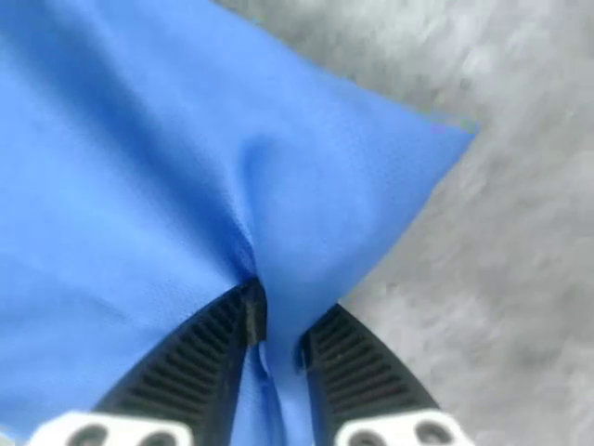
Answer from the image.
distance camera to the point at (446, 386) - 164 millimeters
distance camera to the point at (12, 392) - 152 millimeters
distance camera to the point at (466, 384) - 164 millimeters
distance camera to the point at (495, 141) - 135 millimeters
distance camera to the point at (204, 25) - 116 millimeters
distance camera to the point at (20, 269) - 140 millimeters
